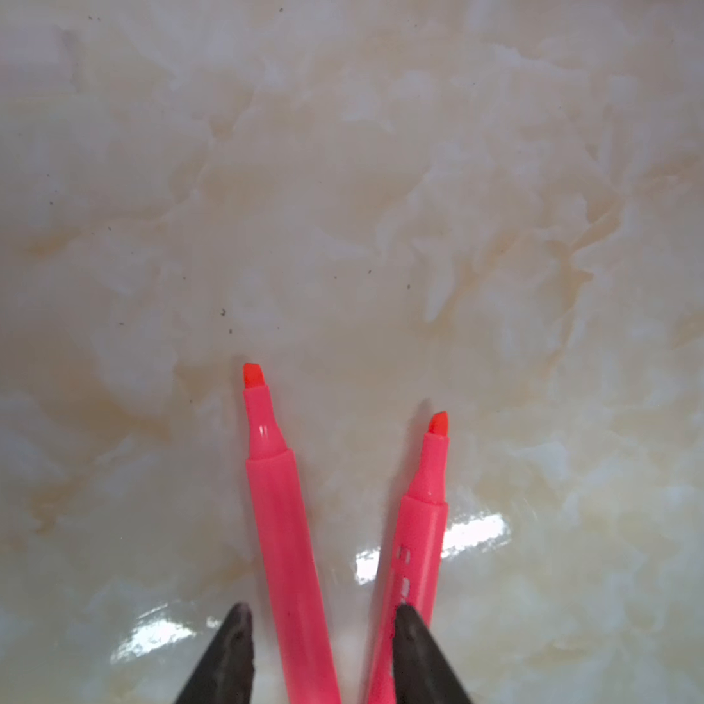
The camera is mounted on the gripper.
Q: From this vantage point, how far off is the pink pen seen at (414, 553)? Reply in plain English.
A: 131 mm from the camera.
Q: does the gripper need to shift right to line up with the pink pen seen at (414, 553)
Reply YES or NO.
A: YES
